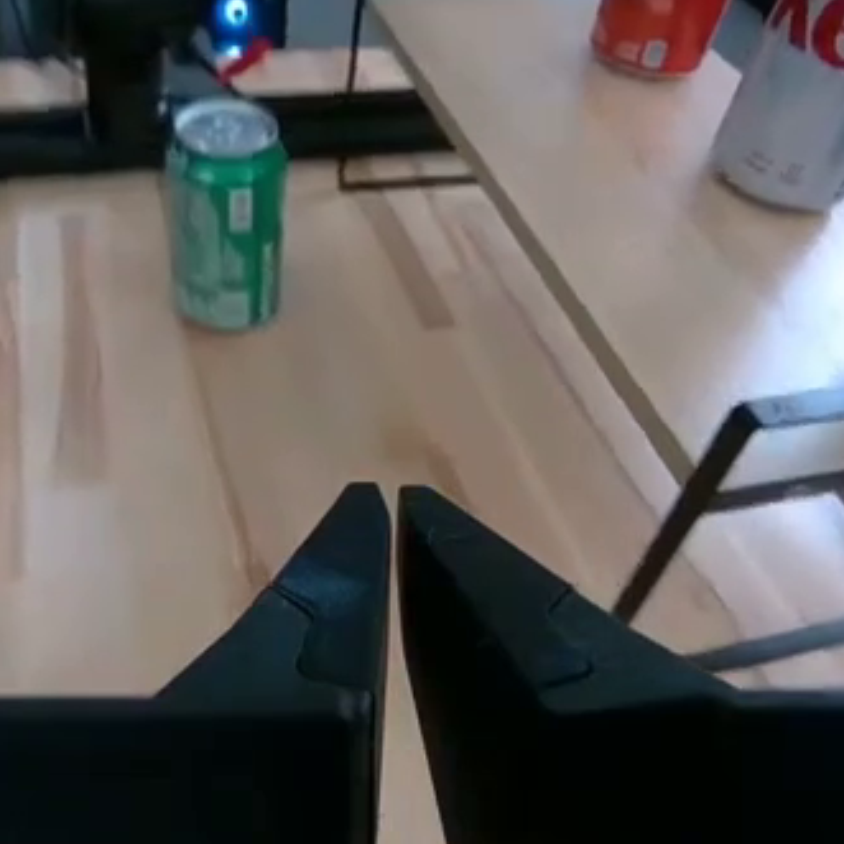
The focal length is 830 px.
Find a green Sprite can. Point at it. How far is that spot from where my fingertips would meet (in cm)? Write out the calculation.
Where the fingertips would meet: pixel (409, 526), depth ≈ 10.9 cm
Green Sprite can: pixel (228, 161), depth ≈ 41.9 cm
Forward = object depth - fingertip depth = 41.9 - 10.9 = 31.0 cm
Right of the fingertips ≈ -6.1 cm
Down from the fingertips ≈ -13.1 cm
Total distance = √(forward² + right² + down²) = √(31.0² + (-6.1)² + (-13.1)²) = 34.2 cm
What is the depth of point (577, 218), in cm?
36.0
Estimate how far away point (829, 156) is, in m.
0.355
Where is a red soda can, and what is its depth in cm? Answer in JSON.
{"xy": [671, 31], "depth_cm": 44.3}
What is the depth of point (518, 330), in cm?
52.8
